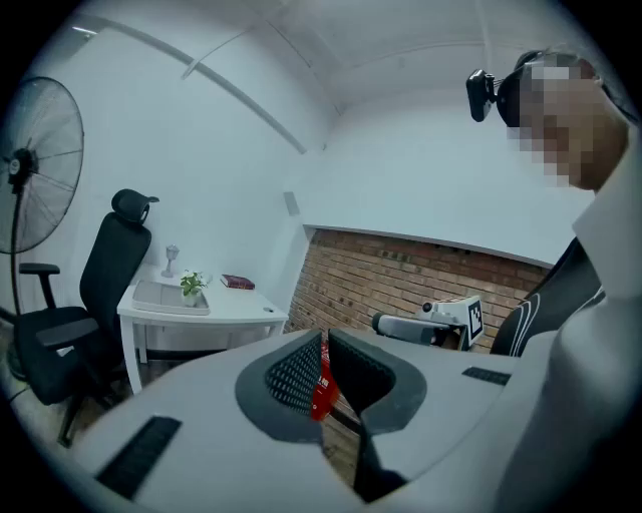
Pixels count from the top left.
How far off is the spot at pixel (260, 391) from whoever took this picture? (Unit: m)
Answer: 0.043 m
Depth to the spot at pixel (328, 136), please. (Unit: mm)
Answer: 1438 mm
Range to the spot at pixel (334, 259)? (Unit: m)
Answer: 1.218 m
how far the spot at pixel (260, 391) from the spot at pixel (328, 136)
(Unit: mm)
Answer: 1966 mm
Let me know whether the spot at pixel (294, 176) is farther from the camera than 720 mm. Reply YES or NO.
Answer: YES
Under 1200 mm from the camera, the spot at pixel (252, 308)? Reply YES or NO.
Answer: YES
